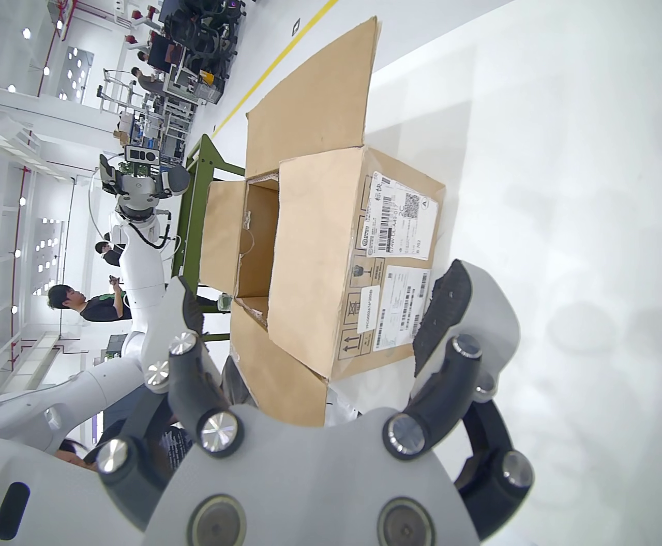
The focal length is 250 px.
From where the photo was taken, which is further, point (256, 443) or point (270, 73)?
point (270, 73)

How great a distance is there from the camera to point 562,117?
223 millimetres

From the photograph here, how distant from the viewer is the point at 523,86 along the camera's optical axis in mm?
251

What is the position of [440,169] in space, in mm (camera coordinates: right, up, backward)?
(164, 130, -330)

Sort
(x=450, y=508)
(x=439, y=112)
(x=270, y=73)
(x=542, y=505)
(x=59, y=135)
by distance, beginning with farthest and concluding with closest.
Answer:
1. (x=59, y=135)
2. (x=270, y=73)
3. (x=439, y=112)
4. (x=542, y=505)
5. (x=450, y=508)

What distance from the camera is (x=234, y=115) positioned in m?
3.18

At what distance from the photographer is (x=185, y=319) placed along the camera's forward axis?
0.09 m

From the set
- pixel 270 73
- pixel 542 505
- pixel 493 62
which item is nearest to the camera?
pixel 542 505

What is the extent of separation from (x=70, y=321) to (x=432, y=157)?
23.661ft

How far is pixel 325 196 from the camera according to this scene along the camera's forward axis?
0.26m

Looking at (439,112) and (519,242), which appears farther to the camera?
(439,112)

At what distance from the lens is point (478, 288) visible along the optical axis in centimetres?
7.9

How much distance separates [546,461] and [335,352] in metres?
0.24

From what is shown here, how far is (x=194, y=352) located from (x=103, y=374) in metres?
0.59

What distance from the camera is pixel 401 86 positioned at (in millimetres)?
385

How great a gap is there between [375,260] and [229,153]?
346.3 cm

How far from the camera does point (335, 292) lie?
242 millimetres

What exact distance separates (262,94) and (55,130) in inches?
175.57

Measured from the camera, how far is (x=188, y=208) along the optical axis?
926 mm

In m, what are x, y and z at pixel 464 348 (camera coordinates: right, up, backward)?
(0.041, -0.024, -0.068)

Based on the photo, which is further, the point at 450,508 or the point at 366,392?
the point at 366,392

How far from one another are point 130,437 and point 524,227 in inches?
13.44

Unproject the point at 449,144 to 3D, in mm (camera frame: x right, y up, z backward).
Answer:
(174, 162, -321)
